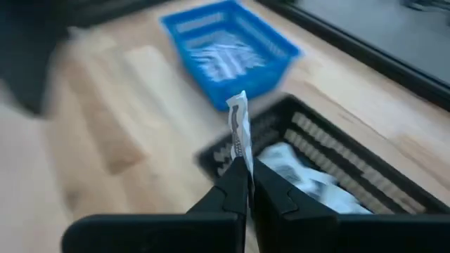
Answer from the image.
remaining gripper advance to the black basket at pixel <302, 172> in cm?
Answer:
9.0cm
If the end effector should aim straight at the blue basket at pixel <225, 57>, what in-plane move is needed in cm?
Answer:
1.0cm left; 3.6cm up
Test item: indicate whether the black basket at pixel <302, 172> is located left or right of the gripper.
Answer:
Right
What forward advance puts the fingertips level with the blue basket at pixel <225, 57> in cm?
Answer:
22.1cm
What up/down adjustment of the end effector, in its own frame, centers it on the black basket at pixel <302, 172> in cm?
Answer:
5.9cm down
